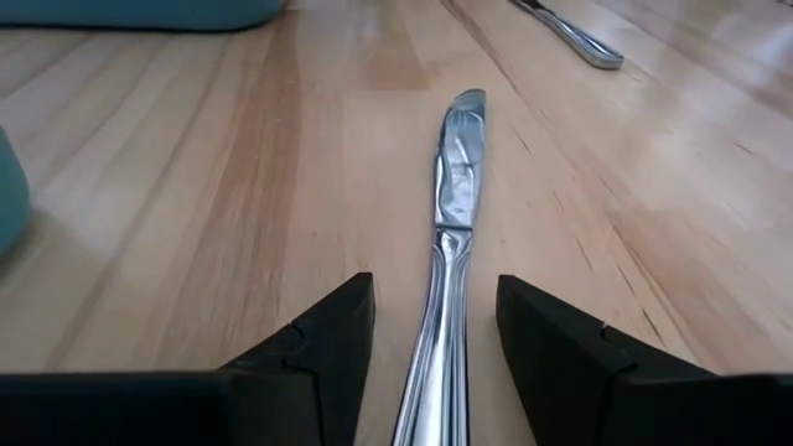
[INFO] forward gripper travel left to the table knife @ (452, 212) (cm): 2.8
